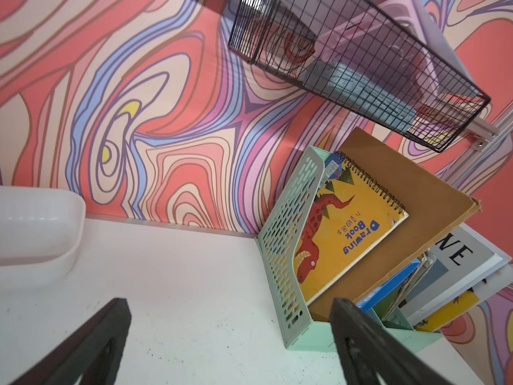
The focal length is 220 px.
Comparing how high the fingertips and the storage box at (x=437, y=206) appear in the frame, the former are lower.
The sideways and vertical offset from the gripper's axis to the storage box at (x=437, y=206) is 0.28 m to the right and 0.06 m down.
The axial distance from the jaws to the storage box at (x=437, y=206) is 0.19 m.
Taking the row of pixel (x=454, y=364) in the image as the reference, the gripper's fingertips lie above it.
